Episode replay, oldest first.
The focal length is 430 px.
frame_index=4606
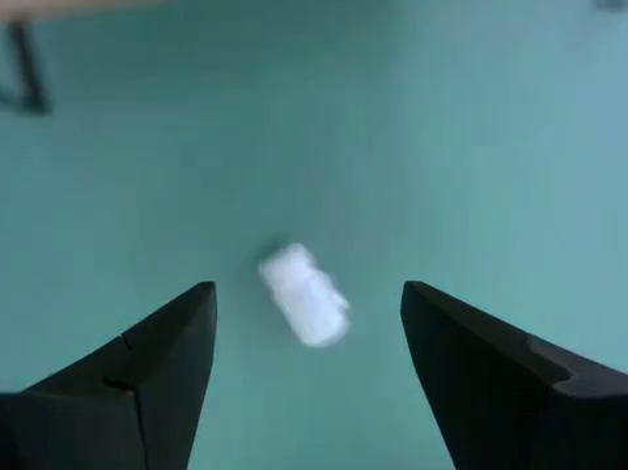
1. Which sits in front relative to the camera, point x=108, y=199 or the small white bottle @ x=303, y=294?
point x=108, y=199
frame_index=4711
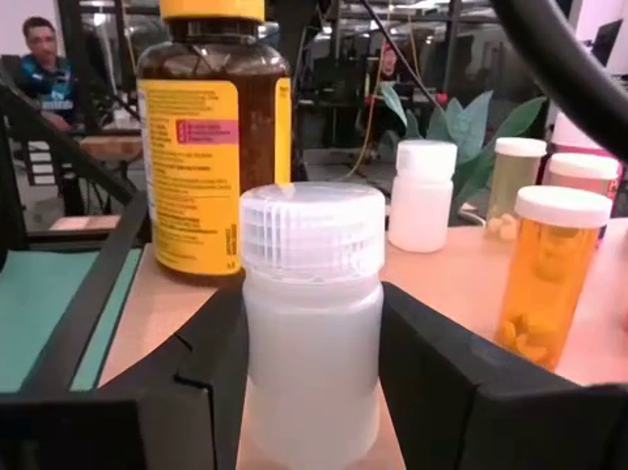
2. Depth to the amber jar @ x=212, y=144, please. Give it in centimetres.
17.3
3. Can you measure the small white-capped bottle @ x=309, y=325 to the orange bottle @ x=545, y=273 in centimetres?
9.8
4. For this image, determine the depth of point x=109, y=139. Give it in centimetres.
143.1
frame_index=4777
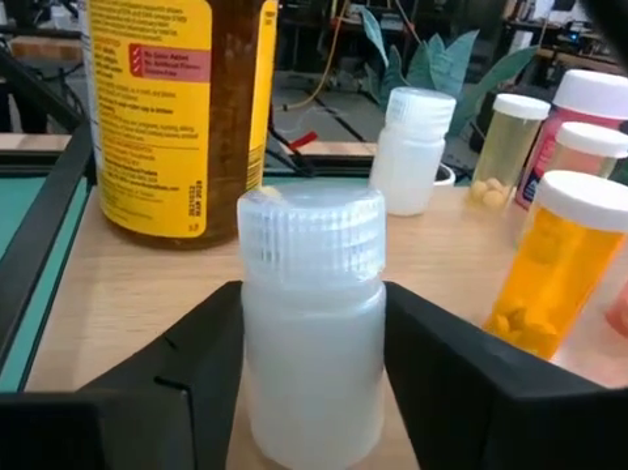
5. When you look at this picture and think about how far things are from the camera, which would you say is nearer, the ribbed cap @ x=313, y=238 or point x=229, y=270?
ribbed cap @ x=313, y=238
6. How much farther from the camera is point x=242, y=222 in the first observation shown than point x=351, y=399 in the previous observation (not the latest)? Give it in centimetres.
18.6
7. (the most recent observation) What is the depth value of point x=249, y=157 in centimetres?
16.5
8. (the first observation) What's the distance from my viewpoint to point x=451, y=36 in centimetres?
30.6
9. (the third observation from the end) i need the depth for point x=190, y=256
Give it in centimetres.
27.3
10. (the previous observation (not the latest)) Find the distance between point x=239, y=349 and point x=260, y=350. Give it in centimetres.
1.1
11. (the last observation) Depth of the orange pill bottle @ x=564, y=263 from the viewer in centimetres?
12.7
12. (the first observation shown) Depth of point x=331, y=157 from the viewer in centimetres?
29.3
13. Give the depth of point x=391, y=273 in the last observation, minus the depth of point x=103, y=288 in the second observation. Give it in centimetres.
4.8
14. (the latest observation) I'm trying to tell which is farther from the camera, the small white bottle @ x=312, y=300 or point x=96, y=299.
point x=96, y=299
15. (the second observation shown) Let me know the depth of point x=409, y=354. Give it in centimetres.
8.5
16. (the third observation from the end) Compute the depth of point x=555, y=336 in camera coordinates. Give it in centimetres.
36.1
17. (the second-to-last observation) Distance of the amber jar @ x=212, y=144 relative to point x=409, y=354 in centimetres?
12.3
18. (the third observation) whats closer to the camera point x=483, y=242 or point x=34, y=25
point x=483, y=242
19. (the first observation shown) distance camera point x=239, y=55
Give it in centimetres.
26.9
